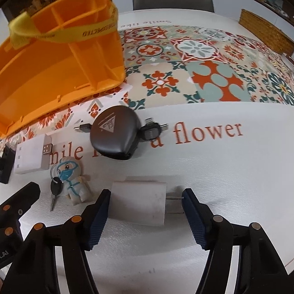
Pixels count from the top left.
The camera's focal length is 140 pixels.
farther of the white boxy plug-in charger at x=138, y=204 and the white counter at x=224, y=181	The white counter
the orange plastic compartment bin at x=50, y=68 distance from viewpoint	0.119 m
distance between the white boxy plug-in charger at x=138, y=204 and the spot at x=115, y=144	0.055 m
depth at the black key at x=56, y=186	0.134 m
more remote of the spot at x=177, y=246 and the spot at x=236, y=114	The spot at x=236, y=114
estimated depth of the spot at x=115, y=144	0.120 m
